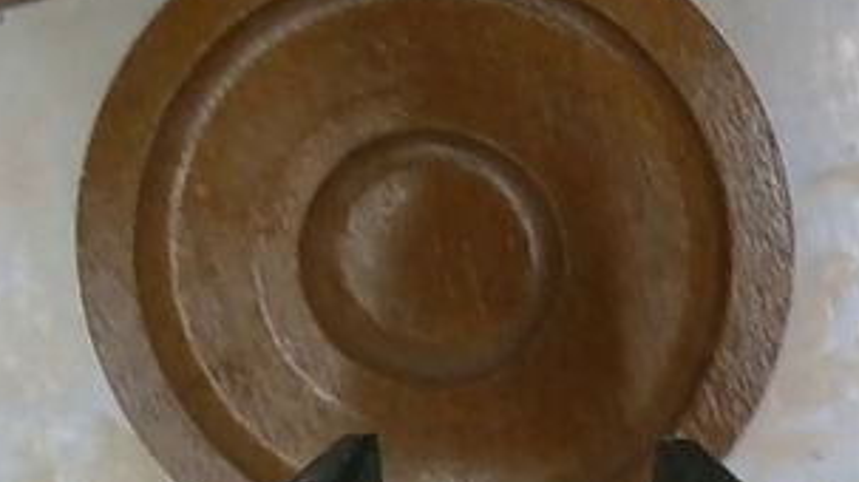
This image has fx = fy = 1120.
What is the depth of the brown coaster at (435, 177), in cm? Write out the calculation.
Physical size ~ 10.9 cm
Edges: (108, 94), (766, 378)
Size in pixels = sqrt((766 - 108)**2 + (378 - 94)**2) = 717 px
Depth = focal length * physical size / size in pixels = 1120 * 10.9 / 717 = 17.0 cm
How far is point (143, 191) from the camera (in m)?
0.168
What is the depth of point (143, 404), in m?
0.178
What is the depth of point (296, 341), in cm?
17.6
